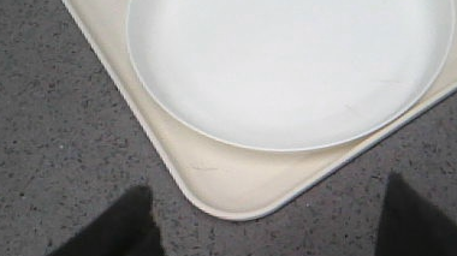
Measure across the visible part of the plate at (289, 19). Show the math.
True size ≈ 18.3 cm
Edge pixels: (126, 23), (452, 23)
Apparent size = 452 − 126 = 326 px
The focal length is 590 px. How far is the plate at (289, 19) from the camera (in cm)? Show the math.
Distance from the camera = focal length × true size ÷ apparent size = 590 × 18.3 ÷ 326 = 33.1 cm
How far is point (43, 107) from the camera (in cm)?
33.4
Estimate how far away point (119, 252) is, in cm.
9.5
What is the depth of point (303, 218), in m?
0.291
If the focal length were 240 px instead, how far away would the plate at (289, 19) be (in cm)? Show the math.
Distance from the camera = focal length × true size ÷ apparent size = 240 × 18.3 ÷ 326 = 13.5 cm
